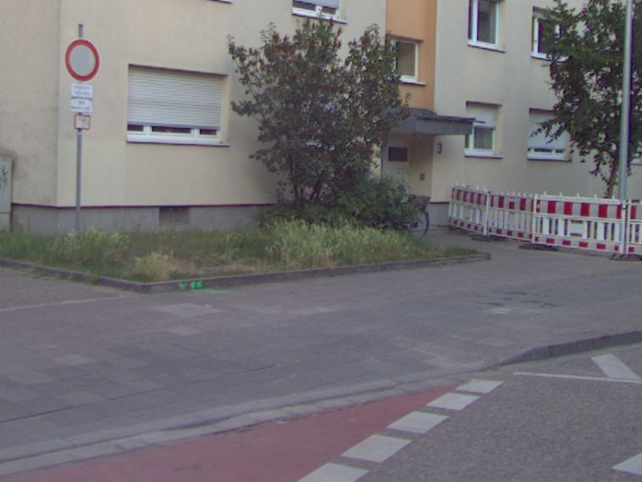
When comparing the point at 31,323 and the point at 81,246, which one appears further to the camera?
the point at 81,246

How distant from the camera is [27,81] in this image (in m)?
15.9

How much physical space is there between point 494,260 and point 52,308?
892 centimetres

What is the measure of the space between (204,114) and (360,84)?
3.12m

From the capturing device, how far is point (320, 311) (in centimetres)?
971

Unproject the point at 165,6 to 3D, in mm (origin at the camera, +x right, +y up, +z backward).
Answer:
(-2895, 4192, -16627)

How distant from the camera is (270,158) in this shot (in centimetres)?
1754

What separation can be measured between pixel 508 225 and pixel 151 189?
8.34 metres

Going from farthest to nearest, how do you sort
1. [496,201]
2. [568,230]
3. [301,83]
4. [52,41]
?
1. [568,230]
2. [496,201]
3. [301,83]
4. [52,41]

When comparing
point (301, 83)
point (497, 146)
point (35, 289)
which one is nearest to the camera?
point (35, 289)

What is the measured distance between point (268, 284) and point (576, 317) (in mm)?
3651

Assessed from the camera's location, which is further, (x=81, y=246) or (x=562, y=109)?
(x=562, y=109)

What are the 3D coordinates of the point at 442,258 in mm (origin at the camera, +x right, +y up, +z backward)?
(1940, -262, -15513)

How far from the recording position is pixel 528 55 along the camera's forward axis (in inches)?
1024

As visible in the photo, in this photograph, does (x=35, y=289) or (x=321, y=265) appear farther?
(x=321, y=265)

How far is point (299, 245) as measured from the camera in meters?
13.4

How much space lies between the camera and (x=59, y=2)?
49.4 ft

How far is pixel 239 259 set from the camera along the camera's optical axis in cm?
1342

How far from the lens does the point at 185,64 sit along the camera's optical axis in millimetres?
17095

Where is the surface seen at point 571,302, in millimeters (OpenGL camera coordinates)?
(2849, -672, -11254)

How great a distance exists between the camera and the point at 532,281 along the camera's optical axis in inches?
519

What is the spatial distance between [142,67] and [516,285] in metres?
7.97

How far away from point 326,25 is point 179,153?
146 inches
